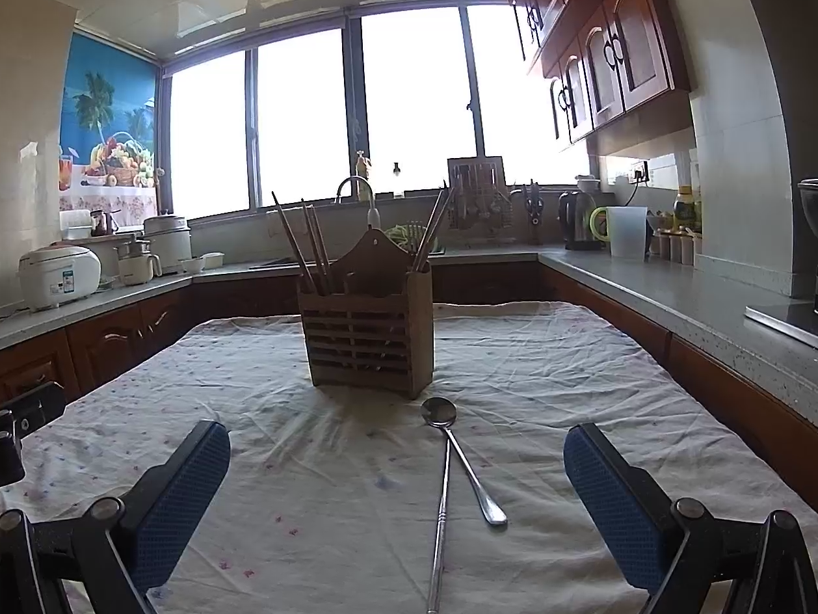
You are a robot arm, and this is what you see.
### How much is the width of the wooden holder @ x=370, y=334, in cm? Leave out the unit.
15.9

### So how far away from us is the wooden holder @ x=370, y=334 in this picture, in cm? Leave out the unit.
44.7

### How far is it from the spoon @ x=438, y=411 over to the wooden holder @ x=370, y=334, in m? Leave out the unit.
0.120

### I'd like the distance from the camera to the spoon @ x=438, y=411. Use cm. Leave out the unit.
38.2

